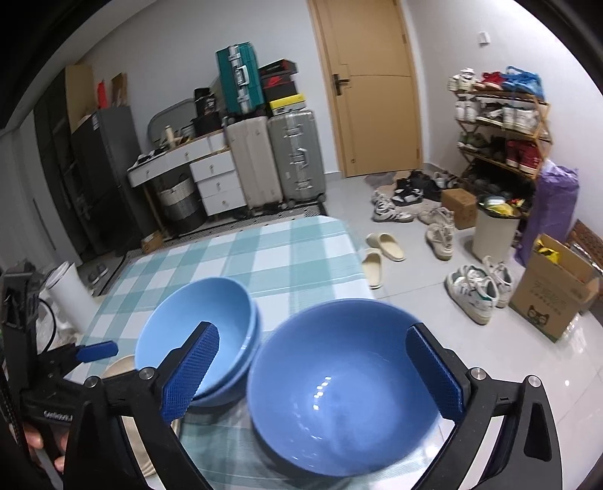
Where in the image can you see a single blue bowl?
(x=343, y=385)
